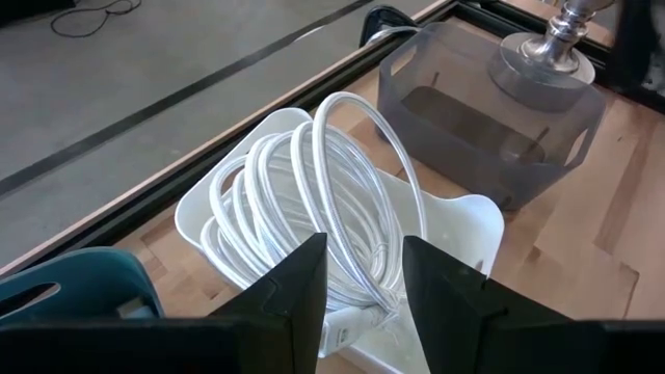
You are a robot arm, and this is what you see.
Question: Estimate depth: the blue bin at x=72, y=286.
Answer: approx. 0.22 metres

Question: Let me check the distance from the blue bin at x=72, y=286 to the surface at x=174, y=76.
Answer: approx. 1.89 metres

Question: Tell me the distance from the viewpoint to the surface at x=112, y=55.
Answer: approx. 1.90 metres

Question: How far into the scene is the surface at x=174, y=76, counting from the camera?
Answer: approx. 1.83 metres

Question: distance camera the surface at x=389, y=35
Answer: approx. 0.47 metres

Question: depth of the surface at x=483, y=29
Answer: approx. 0.55 metres

